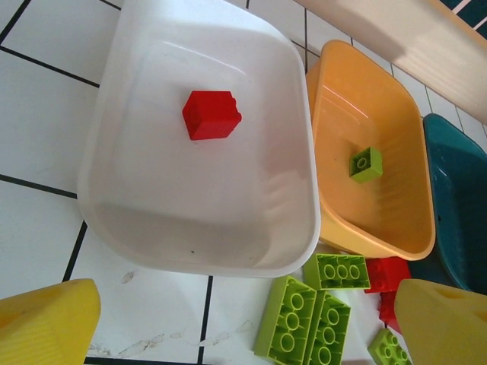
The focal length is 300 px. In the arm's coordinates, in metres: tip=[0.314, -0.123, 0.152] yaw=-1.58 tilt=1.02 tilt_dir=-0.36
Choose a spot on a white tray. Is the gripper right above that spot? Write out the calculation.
White tray: pixel (190, 205)
Spot straight below the gripper: (140, 315)
Offset right in the picture ≈ 0.026 m
Offset up in the picture ≈ 0.085 m
Picture right, in the arm's axes = (cos(yaw), sin(yaw)) = (cos(-1.58), sin(-1.58)) = (-0.009, -1.000)
Picture up, in the arm's axes = (-sin(yaw), cos(yaw)) = (1.000, -0.009)
Move = offset right × picture right + offset up × picture up = 0.026 × (-0.009, -1.000) + 0.085 × (1.000, -0.009) = (0.085, -0.027) m
Goal = tip + move = (0.314, -0.123) + (0.085, -0.027) = (0.399, -0.150) m
Distance to move = √(0.085² + (-0.027)²) = 0.089 m
Lined up (within 0.02 m)? 0.089 ≥ 0.02, so no
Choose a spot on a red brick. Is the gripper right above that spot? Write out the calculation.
Red brick: pixel (211, 115)
Spot straight below the gripper: (140, 315)
Offset right in the picture ≈ 0.026 m
Offset up in the picture ≈ 0.155 m
Picture right, in the arm's axes = (cos(yaw), sin(yaw)) = (cos(-1.58), sin(-1.58)) = (-0.009, -1.000)
Picture up, in the arm's axes = (-sin(yaw), cos(yaw)) = (1.000, -0.009)
Move = offset right × picture right + offset up × picture up = 0.026 × (-0.009, -1.000) + 0.155 × (1.000, -0.009) = (0.155, -0.027) m
Goal = tip + move = (0.314, -0.123) + (0.155, -0.027) = (0.469, -0.150) m
Distance to move = √(0.155² + (-0.027)²) = 0.157 m
Lined up (within 0.02 m)? 0.157 ≥ 0.02, so no
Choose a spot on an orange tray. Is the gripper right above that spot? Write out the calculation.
Orange tray: pixel (380, 221)
Spot straight below the gripper: (140, 315)
Offset right in the picture ≈ 0.255 m
Offset up in the picture ≈ 0.108 m
Picture right, in the arm's axes = (cos(yaw), sin(yaw)) = (cos(-1.58), sin(-1.58)) = (-0.009, -1.000)
Picture up, in the arm's axes = (-sin(yaw), cos(yaw)) = (1.000, -0.009)
Move = offset right × picture right + offset up × picture up = 0.255 × (-0.009, -1.000) + 0.108 × (1.000, -0.009) = (0.106, -0.256) m
Goal = tip + move = (0.314, -0.123) + (0.106, -0.256) = (0.420, -0.379) m
Distance to move = √(0.106² + (-0.256)²) = 0.277 m
Lined up (within 0.02 m)? 0.277 ≥ 0.02, so no
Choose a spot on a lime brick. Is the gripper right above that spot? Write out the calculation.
Lime brick: pixel (366, 164)
Spot straight below the gripper: (140, 315)
Offset right in the picture ≈ 0.225 m
Offset up in the picture ≈ 0.169 m
Picture right, in the arm's axes = (cos(yaw), sin(yaw)) = (cos(-1.58), sin(-1.58)) = (-0.009, -1.000)
Picture up, in the arm's axes = (-sin(yaw), cos(yaw)) = (1.000, -0.009)
Move = offset right × picture right + offset up × picture up = 0.225 × (-0.009, -1.000) + 0.169 × (1.000, -0.009) = (0.167, -0.227) m
Goal = tip + move = (0.314, -0.123) + (0.167, -0.227) = (0.481, -0.350) m
Distance to move = √(0.167² + (-0.227)²) = 0.282 m
Lined up (within 0.02 m)? 0.282 ≥ 0.02, so no
